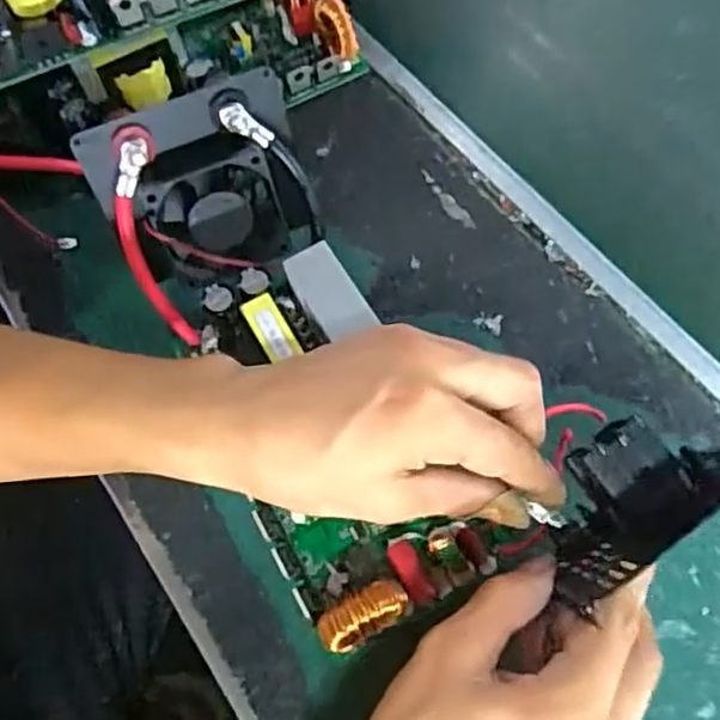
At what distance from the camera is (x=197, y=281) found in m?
0.379

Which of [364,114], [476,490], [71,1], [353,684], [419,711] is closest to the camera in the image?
[419,711]

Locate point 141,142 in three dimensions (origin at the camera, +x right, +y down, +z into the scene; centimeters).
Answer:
(-10.0, -9.9, 34.1)

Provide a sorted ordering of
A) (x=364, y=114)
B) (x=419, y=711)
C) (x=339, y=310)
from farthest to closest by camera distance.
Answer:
1. (x=364, y=114)
2. (x=339, y=310)
3. (x=419, y=711)

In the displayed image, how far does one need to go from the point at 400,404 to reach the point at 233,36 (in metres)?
0.333

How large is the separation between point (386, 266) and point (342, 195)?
0.058 m

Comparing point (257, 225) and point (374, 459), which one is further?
point (257, 225)

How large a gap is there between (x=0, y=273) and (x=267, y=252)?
18.6 centimetres

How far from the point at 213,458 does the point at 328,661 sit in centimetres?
11.6

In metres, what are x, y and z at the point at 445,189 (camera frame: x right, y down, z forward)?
(0.051, -0.101, 0.441)

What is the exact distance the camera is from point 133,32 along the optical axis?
0.427 metres

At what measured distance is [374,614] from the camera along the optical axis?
0.980 feet

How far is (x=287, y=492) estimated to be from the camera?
0.279 m

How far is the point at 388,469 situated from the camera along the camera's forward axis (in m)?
0.268

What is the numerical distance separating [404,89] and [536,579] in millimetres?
330

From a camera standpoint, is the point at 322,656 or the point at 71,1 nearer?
the point at 322,656

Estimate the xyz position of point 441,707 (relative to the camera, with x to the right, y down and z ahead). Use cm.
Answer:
(2.7, 11.7, 25.0)

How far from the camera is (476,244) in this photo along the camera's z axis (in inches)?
16.61

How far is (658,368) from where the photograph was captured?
0.385m

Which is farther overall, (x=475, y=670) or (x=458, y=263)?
(x=458, y=263)

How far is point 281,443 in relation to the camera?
27.4 centimetres

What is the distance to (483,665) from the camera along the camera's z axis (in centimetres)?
26.0

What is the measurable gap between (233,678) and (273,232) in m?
0.212
